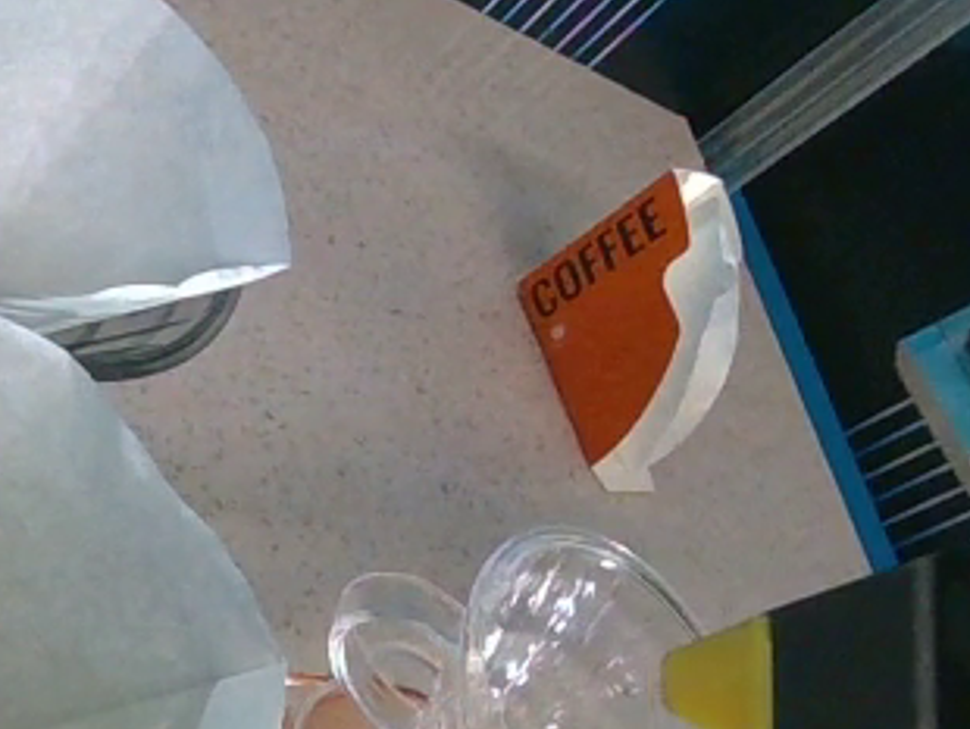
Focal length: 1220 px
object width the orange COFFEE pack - 104mm.
